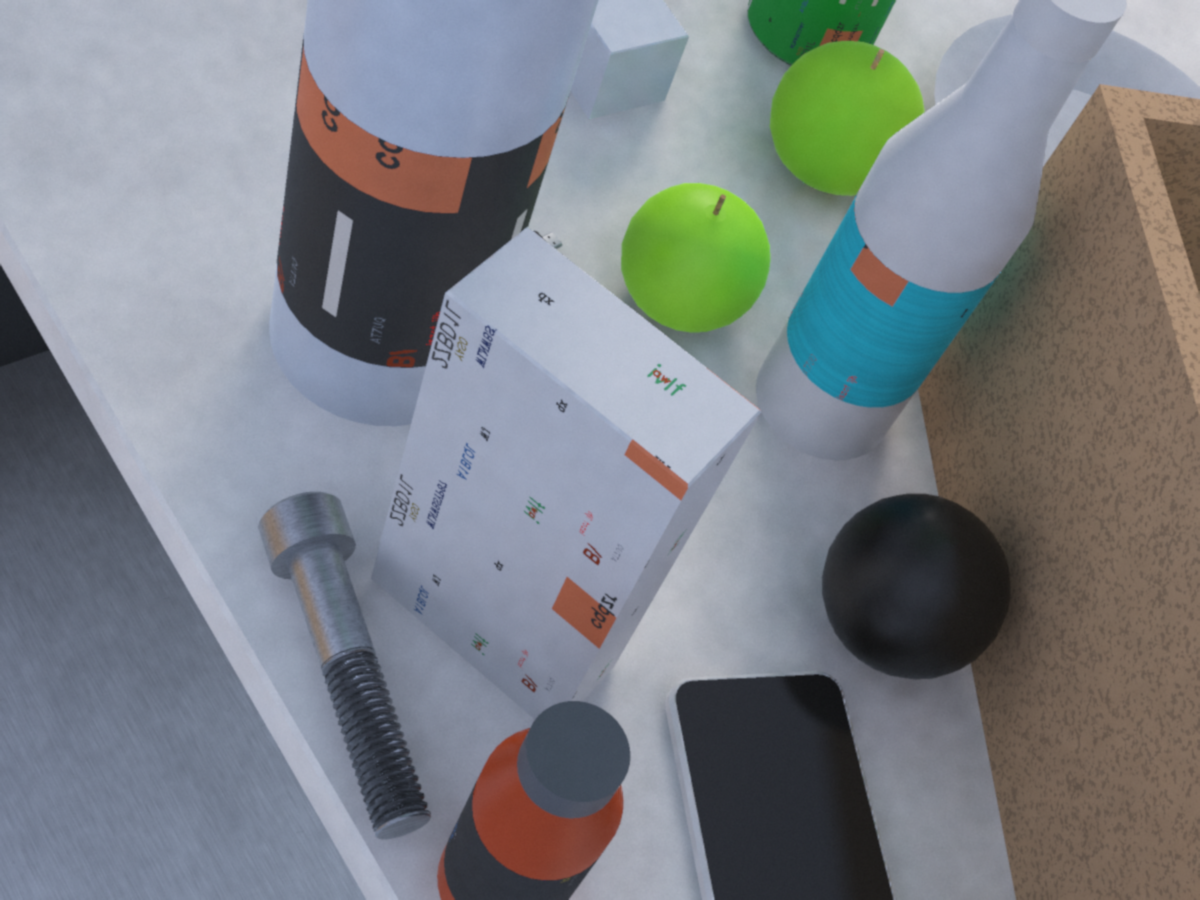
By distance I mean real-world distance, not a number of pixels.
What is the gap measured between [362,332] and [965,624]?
0.787 feet

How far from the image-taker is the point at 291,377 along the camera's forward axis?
62.8 centimetres

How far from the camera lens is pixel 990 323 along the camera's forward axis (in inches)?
25.37

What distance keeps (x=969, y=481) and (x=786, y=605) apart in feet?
0.302

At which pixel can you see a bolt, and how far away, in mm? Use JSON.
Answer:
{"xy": [345, 654], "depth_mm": 549}

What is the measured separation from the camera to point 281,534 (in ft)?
1.853

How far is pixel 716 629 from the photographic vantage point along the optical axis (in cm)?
61.7

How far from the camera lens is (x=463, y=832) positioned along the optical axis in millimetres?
496

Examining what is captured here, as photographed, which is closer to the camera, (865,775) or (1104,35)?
(1104,35)

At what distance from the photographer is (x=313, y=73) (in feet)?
1.664

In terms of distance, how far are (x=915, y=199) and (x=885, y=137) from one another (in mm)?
162

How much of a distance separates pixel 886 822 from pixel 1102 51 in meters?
0.455

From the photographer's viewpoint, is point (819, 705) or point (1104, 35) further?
point (819, 705)

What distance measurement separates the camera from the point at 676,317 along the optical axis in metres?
0.663

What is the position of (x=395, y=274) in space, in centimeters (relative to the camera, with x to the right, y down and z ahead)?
(-7.0, -6.0, 55.2)

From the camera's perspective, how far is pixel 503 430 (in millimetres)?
477

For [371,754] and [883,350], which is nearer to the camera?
[371,754]

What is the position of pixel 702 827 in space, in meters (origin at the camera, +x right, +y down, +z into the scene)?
(0.036, 0.132, 0.563)
